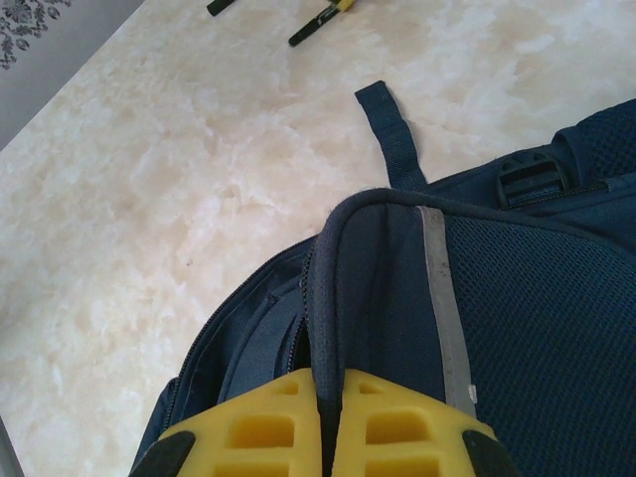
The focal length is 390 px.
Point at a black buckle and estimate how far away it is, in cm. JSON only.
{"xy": [531, 176], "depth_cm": 21.2}
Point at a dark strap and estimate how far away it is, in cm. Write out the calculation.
Location: (390, 128)
Edge pixels: (380, 144), (409, 132)
Size in the image = sqrt((409 - 380)**2 + (144 - 132)**2) = 31 px
Physical size ~ 2.3 cm
Distance from the camera = focal length * physical size / size in the image = 390 * 2.3 / 31 = 28.9 cm
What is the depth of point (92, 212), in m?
0.387
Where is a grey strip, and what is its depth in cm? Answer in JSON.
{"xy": [460, 390], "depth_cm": 11.6}
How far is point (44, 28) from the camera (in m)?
0.523
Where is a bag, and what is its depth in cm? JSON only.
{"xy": [478, 288], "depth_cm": 13.2}
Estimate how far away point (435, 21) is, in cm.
32.9
